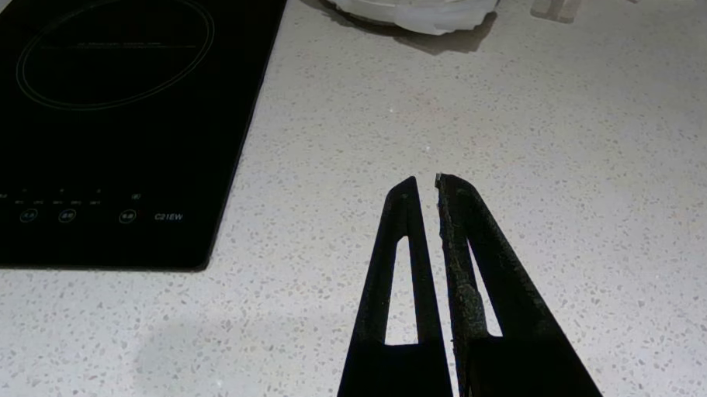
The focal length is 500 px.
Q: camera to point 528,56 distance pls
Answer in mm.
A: 475 mm
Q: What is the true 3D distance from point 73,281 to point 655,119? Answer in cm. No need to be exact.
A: 48 cm
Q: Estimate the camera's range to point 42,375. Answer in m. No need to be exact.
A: 0.33 m
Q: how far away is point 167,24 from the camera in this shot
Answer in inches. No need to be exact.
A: 22 in
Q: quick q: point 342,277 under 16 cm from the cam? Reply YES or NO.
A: NO
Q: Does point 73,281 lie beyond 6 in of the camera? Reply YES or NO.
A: YES
